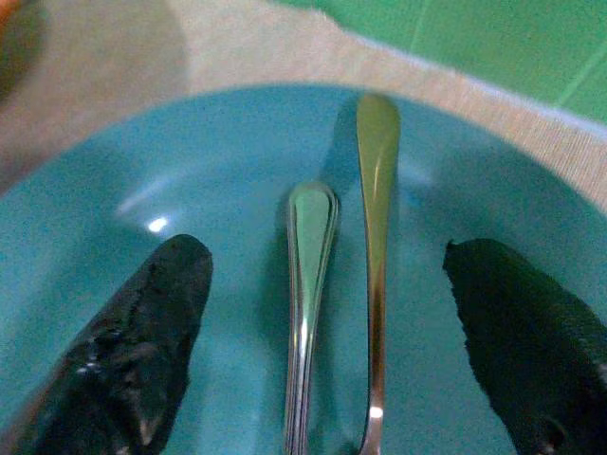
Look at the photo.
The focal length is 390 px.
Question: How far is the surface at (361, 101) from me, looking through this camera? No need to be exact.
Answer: It's 13 centimeters away.

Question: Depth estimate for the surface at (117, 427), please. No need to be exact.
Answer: The depth is 6 centimeters.

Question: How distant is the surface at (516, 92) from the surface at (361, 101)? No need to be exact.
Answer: Looks like 8 centimeters.

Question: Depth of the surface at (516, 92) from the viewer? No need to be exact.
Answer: The depth is 16 centimeters.

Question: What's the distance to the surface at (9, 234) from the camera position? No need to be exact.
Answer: The depth is 11 centimeters.

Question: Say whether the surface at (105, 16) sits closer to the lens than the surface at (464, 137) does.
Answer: no

